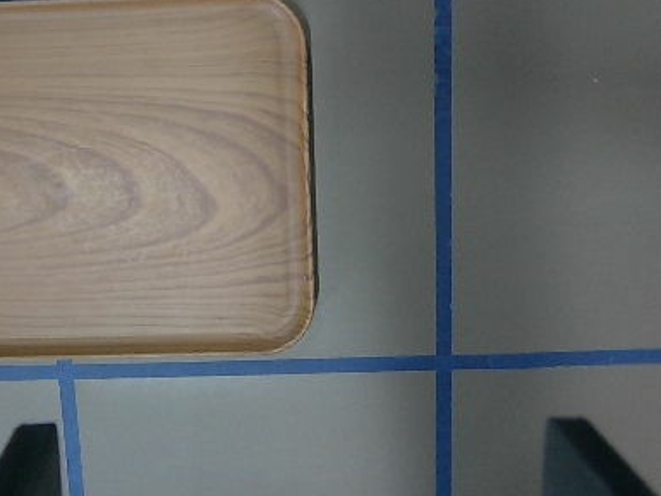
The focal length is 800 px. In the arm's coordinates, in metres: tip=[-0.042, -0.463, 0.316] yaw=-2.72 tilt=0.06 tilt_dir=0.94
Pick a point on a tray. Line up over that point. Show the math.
Tray: at (48, 177)
Going straight down, the gripper lands at: (284, 174)
Error right in the picture ~ -0.145 m
Error up in the picture ~ -0.001 m
Picture right, in the arm's axes = (cos(yaw), sin(yaw)) = (cos(-2.72), sin(-2.72)) = (-0.912, -0.409)
Picture up, in the arm's axes = (-sin(yaw), cos(yaw)) = (0.409, -0.912)
Move = error right * picture right + error up * picture up = -0.145 * (-0.912, -0.409) + (-0.001) * (0.409, -0.912) = (0.132, 0.060) m
New position = tip + move = (-0.042, -0.463) + (0.132, 0.060) = (0.090, -0.403) m
Length of the move = sqrt(0.132**2 + 0.060**2) = 0.145 m
Already lined up (within 0.02 m)? 0.145 >= 0.02, so no
